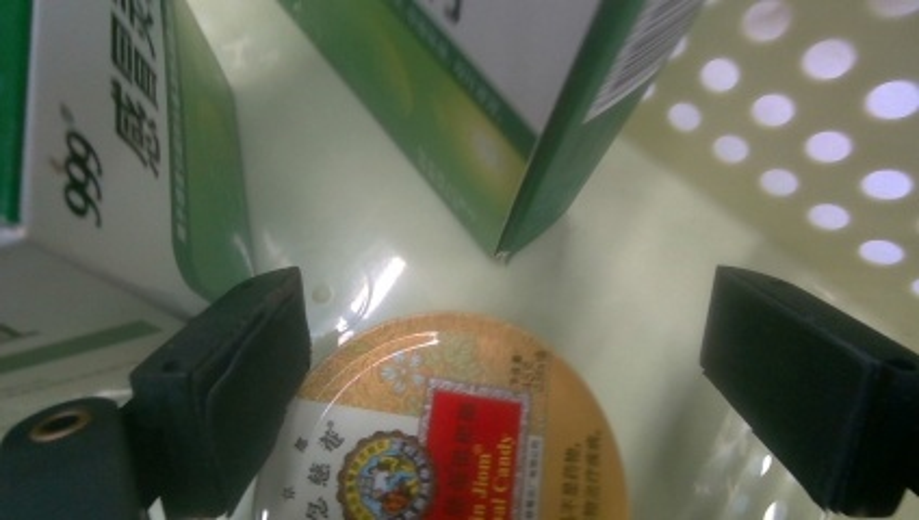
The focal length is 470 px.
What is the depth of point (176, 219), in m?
0.078
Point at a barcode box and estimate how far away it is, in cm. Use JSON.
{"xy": [499, 83], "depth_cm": 7.5}
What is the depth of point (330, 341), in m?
0.119
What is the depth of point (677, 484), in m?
0.117
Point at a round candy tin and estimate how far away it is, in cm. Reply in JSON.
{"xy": [445, 427], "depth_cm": 9.0}
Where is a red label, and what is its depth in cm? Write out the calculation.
Location: (473, 427)
Edges: (432, 453), (516, 461)
Apparent span = sqrt((516 - 432)^2 + (461 - 453)^2) = 84 px
True span: about 1.6 cm
Depth = focal length * true span / apparent span = 470 * 1.6 / 84 = 9.0 cm
